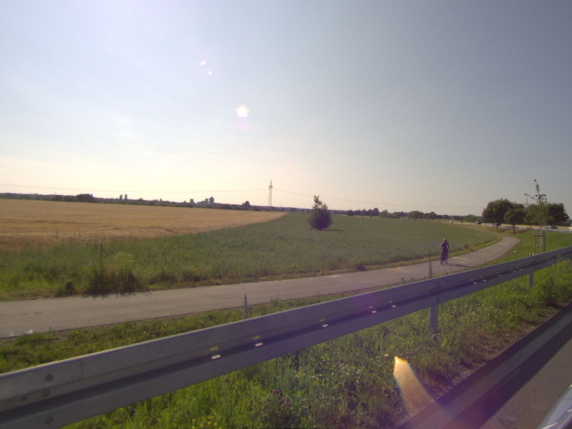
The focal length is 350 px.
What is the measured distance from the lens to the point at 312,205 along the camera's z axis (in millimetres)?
70072

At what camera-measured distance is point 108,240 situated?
20030 millimetres

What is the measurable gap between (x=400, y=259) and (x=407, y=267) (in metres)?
4.01

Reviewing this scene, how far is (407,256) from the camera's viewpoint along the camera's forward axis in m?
25.7

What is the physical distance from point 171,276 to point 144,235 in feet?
51.8

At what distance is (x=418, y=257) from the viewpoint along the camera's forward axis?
2696cm

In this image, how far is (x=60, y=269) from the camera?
11862 mm

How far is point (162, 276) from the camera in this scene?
12.2 m

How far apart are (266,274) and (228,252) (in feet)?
16.4

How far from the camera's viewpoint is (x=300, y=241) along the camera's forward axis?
1237 inches

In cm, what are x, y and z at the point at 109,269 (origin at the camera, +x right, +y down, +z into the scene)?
(-536, 162, 1099)

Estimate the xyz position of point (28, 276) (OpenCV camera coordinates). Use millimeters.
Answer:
(-7900, 1815, 11172)

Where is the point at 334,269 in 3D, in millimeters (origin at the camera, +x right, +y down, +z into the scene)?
(2529, 2741, 18487)

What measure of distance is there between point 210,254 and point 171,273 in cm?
699

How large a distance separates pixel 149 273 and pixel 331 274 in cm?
813

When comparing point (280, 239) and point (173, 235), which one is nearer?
point (173, 235)

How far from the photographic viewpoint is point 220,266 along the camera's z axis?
1527cm

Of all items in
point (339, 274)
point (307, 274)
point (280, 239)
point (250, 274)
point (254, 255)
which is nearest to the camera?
point (250, 274)

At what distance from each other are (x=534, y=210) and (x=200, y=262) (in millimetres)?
28276

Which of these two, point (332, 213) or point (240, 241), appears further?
point (332, 213)

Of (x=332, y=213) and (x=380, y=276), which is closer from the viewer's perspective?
(x=380, y=276)

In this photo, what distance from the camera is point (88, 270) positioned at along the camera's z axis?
10.3 m

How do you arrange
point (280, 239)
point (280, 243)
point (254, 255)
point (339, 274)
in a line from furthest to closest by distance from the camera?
point (280, 239) > point (280, 243) > point (254, 255) > point (339, 274)
